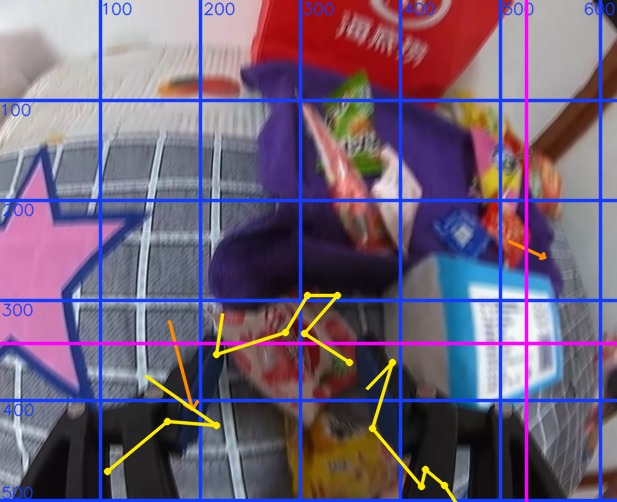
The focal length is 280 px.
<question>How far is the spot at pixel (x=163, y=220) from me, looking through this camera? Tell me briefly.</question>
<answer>Around 15.1 cm.</answer>
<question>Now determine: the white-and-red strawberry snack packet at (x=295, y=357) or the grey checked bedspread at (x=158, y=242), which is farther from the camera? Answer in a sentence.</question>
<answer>The grey checked bedspread is the more distant one.</answer>
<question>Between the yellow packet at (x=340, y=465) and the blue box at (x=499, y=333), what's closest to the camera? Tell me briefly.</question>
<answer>The yellow packet.</answer>
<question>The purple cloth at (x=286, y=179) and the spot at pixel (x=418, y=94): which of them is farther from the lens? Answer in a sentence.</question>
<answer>The spot at pixel (x=418, y=94) is more distant.</answer>
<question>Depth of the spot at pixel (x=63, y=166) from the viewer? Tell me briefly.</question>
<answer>Roughly 13.8 cm from the viewpoint.</answer>
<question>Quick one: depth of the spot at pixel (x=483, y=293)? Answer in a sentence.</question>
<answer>The camera is 12.9 cm from the spot at pixel (x=483, y=293).</answer>
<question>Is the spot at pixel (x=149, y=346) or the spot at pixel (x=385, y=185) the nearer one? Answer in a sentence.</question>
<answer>It looks like the spot at pixel (x=149, y=346) is nearer.</answer>
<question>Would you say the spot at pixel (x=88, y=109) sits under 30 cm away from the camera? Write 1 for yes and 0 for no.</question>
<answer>1</answer>
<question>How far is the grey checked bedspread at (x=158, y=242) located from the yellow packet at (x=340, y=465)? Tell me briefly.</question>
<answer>Roughly 14.5 cm in a straight line.</answer>
